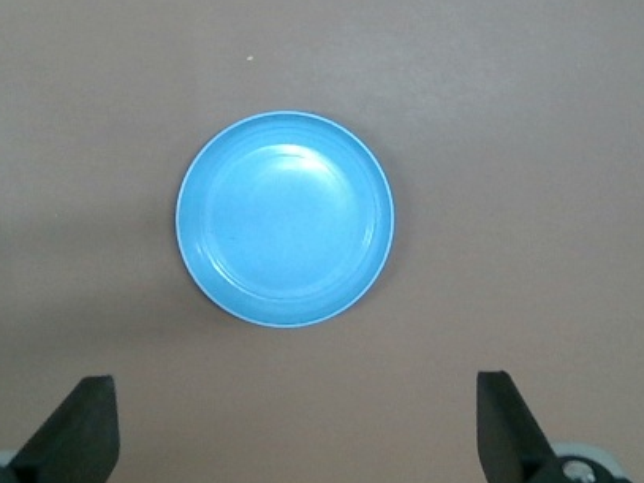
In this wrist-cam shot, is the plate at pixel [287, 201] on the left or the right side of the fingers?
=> left
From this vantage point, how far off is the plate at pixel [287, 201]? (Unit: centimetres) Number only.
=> 57.3
